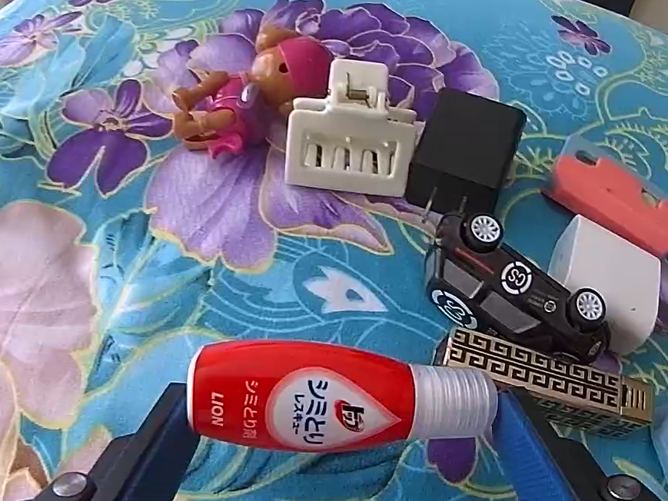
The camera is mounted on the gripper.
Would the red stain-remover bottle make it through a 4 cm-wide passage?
Yep.
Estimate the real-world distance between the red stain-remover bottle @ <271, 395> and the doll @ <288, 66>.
15.1 cm.
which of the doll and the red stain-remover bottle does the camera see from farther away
The doll.
